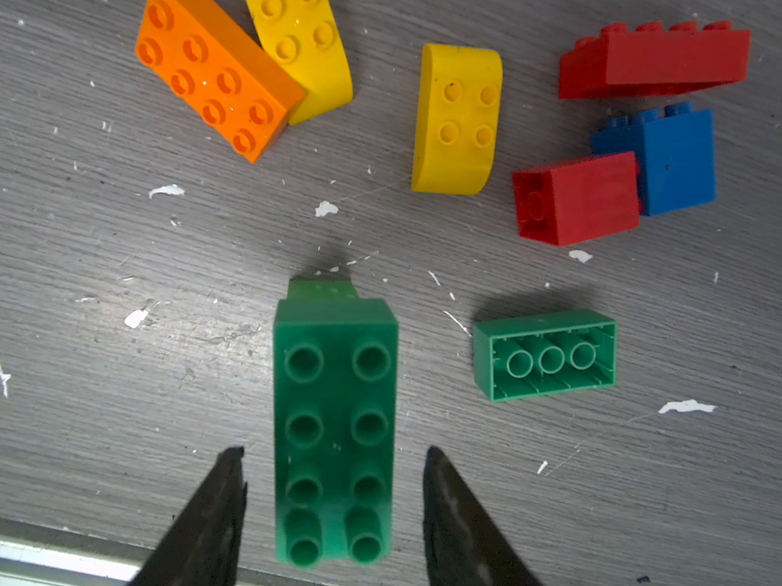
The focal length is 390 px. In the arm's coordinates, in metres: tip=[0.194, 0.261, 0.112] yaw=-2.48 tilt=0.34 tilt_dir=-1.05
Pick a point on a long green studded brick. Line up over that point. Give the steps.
Long green studded brick: at (334, 374)
Where the gripper would land: (342, 466)
Gap right in the image ≈ -0.002 m
Gap up in the image ≈ 0.025 m
Image right, in the arm's axes = (cos(yaw), sin(yaw)) = (cos(-2.48), sin(-2.48)) = (-0.789, -0.614)
Image up, in the arm's axes = (-sin(yaw), cos(yaw)) = (0.614, -0.789)
Move = gap right × image right + gap up × image up = -0.002 × (-0.789, -0.614) + 0.025 × (0.614, -0.789) = (0.017, -0.018) m
Target = tip + move = (0.194, 0.261) + (0.017, -0.018) = (0.211, 0.243) m
Length of the move = √(0.017² + (-0.018)²) = 0.025 m
Lined up to begin with (within 0.02 m)? 0.025 ≥ 0.02, so no
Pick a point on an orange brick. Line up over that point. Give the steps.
Orange brick: at (214, 70)
Where the gripper would land: (342, 466)
Gap right in the image ≈ -0.045 m
Gap up in the image ≈ 0.106 m
Image right, in the arm's axes = (cos(yaw), sin(yaw)) = (cos(-2.48), sin(-2.48)) = (-0.789, -0.614)
Image up, in the arm's axes = (-sin(yaw), cos(yaw)) = (0.614, -0.789)
Move = gap right × image right + gap up × image up = -0.045 × (-0.789, -0.614) + 0.106 × (0.614, -0.789) = (0.101, -0.056) m
Target = tip + move = (0.194, 0.261) + (0.101, -0.056) = (0.295, 0.205) m
Length of the move = √(0.101² + (-0.056)²) = 0.115 m
Lined up to begin with (within 0.02 m)? 0.115 ≥ 0.02, so no
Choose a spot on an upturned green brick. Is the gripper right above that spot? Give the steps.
Upturned green brick: at (545, 355)
Where the gripper would land: (342, 466)
Gap right in the image ≈ 0.106 m
Gap up in the image ≈ -0.012 m (as if seen from straight overhead; perspective puts the point's pixel above the landing spot)
Image right, in the arm's axes = (cos(yaw), sin(yaw)) = (cos(-2.48), sin(-2.48)) = (-0.789, -0.614)
Image up, in the arm's axes = (-sin(yaw), cos(yaw)) = (0.614, -0.789)
Move = gap right × image right + gap up × image up = 0.106 × (-0.789, -0.614) + (-0.012) × (0.614, -0.789) = (-0.091, -0.056) m
Target = tip + move = (0.194, 0.261) + (-0.091, -0.056) = (0.103, 0.205) m
Length of the move = √((-0.091)² + (-0.056)²) = 0.107 m
Lined up (within 0.02 m)? 0.107 ≥ 0.02, so no
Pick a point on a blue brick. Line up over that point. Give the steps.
Blue brick: at (668, 164)
Where the gripper would land: (342, 466)
Gap right in the image ≈ 0.143 m
Gap up in the image ≈ 0.075 m
Image right, in the arm's axes = (cos(yaw), sin(yaw)) = (cos(-2.48), sin(-2.48)) = (-0.789, -0.614)
Image up, in the arm's axes = (-sin(yaw), cos(yaw)) = (0.614, -0.789)
Move = gap right × image right + gap up × image up = 0.143 × (-0.789, -0.614) + 0.075 × (0.614, -0.789) = (-0.067, -0.147) m
Target = tip + move = (0.194, 0.261) + (-0.067, -0.147) = (0.127, 0.114) m
Length of the move = √((-0.067)² + (-0.147)²) = 0.162 m
Lined up to begin with (within 0.02 m)? 0.162 ≥ 0.02, so no
